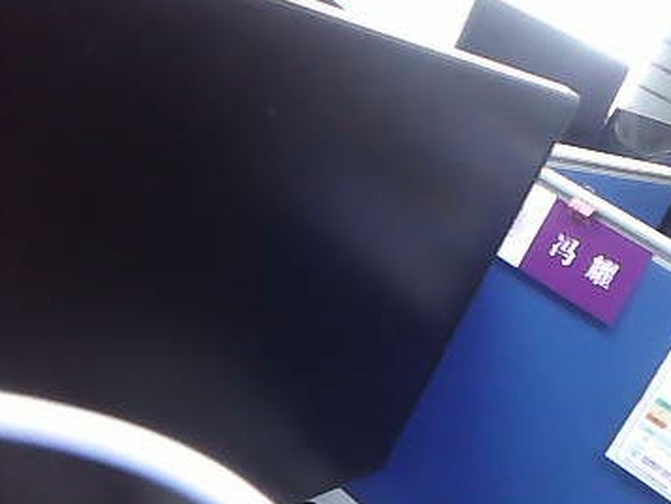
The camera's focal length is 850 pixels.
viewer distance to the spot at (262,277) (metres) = 0.46
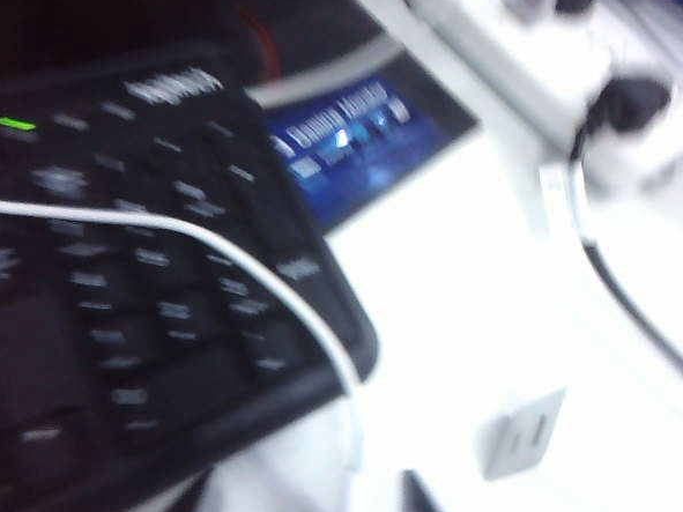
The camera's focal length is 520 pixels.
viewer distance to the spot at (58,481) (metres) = 0.14
